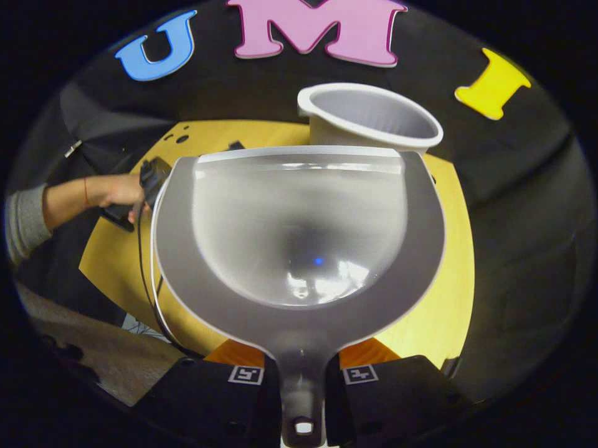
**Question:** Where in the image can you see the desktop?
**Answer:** (440, 311)

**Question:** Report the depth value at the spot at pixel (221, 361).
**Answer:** Depth: 7.3 centimetres.

